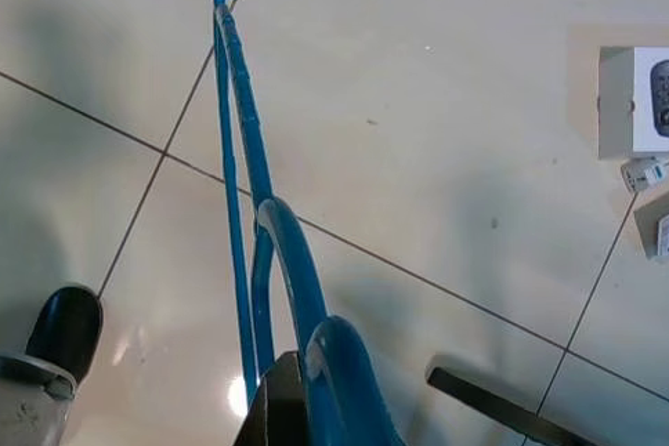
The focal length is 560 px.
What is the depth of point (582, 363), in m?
0.764
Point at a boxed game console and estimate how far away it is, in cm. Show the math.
Pixel: (650, 84)
Edge pixels: (649, 47), (649, 155)
Apparent size = 155 - 47 = 108 px
True size ≈ 13.0 cm
Distance from the camera = focal length · true size / apparent size = 560 · 13.0 / 108 = 67.4 cm
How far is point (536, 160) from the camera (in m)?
0.725
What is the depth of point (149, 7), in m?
0.633
